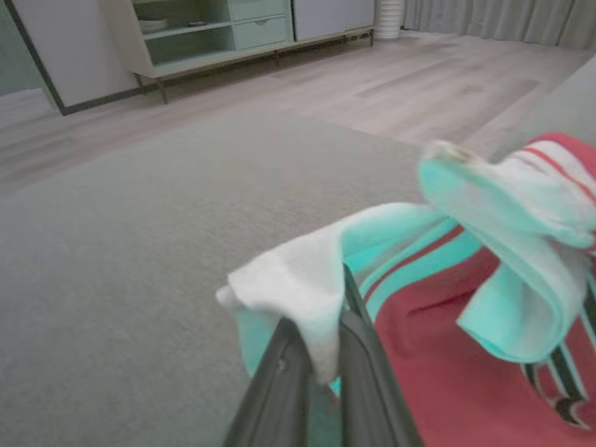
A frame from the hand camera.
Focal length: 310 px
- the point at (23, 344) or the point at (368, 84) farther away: point at (368, 84)
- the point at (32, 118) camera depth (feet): 6.1
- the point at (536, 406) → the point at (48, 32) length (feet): 7.5
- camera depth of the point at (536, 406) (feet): 0.4
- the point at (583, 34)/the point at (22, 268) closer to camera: point at (22, 268)
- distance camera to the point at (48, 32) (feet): 5.3
